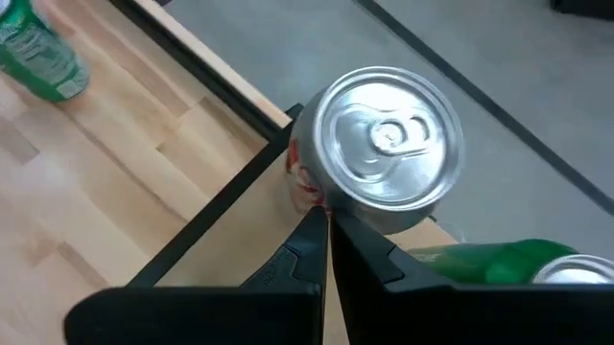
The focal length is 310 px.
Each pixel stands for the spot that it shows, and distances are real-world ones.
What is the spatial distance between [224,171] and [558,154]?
5.494 ft

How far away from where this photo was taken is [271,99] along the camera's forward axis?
1.307 meters

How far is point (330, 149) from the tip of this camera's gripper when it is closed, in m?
0.025

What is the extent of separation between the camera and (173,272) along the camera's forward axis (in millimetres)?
195

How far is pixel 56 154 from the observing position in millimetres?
343

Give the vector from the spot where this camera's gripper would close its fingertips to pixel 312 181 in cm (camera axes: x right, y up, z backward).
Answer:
(-0.8, 1.4, -0.3)

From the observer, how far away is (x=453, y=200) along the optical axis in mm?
1309

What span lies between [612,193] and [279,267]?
6.445ft

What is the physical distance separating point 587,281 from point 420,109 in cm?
7.9

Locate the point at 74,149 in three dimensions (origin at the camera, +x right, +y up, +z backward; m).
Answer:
(-0.259, 0.021, -0.347)

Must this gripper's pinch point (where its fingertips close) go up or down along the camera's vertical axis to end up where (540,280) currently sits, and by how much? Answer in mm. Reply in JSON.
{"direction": "down", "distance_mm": 19}

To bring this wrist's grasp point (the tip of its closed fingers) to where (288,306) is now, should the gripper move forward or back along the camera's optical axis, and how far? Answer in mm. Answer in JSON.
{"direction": "back", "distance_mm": 75}

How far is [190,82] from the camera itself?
388mm

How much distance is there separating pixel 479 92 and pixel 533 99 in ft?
0.961

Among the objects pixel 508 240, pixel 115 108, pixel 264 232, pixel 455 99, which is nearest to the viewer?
pixel 264 232

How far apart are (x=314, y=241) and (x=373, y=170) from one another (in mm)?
40

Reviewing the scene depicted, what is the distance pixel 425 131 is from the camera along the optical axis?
0.369 ft

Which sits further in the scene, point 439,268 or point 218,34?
point 218,34

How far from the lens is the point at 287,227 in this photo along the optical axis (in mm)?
213

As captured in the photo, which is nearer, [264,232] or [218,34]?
[264,232]

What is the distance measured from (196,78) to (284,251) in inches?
14.53

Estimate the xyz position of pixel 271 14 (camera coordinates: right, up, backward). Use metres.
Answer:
(-0.153, 0.707, -1.423)

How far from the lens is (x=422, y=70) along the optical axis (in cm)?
146.1

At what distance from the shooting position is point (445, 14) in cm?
158.2

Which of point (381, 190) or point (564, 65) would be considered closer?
point (381, 190)

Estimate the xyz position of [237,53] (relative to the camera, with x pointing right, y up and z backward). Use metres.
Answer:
(-0.294, 0.501, -1.345)

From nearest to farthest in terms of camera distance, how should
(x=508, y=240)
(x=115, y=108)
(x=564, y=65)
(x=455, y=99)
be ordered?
(x=115, y=108) < (x=508, y=240) < (x=455, y=99) < (x=564, y=65)
